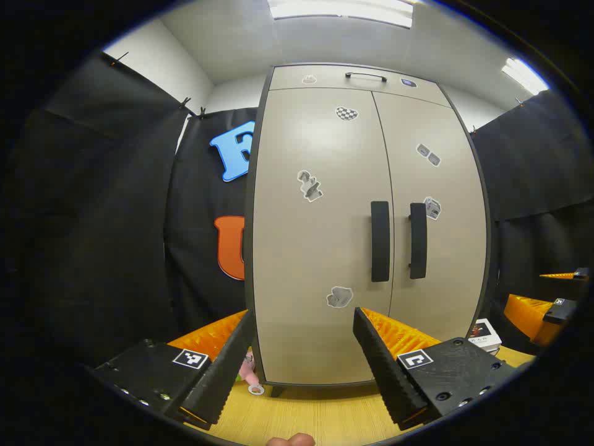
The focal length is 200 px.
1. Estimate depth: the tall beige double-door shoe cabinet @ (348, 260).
roughly 313 millimetres
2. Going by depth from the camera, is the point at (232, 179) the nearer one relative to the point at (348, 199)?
no
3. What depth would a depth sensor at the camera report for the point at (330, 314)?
roughly 306 millimetres
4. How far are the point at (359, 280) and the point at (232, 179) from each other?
roughly 676 millimetres
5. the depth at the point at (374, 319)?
roughly 119 millimetres
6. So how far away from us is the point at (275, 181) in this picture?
roughly 331 millimetres
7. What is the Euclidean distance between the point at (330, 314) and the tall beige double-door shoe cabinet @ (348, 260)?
roughly 115 millimetres
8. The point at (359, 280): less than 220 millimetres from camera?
no
